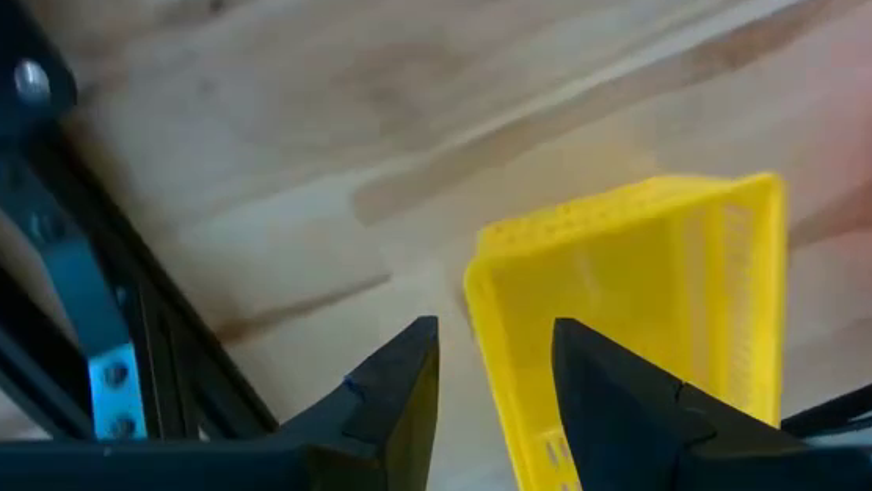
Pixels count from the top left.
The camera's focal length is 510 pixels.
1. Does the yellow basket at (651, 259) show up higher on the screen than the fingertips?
Yes
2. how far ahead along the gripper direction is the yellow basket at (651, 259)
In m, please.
Roughly 0.129 meters
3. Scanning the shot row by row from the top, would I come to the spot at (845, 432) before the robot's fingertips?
No
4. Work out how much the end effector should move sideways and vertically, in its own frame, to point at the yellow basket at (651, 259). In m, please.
Right 0.081 meters and down 0.029 meters
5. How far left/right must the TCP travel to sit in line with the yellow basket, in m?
Right 0.081 meters
